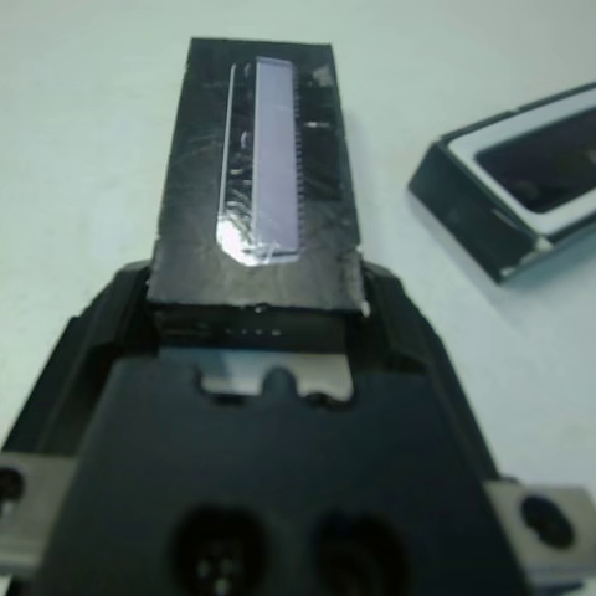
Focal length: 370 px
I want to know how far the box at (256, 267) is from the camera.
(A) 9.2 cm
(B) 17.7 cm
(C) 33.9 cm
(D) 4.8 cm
A

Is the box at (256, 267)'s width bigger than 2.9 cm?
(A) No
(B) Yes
B

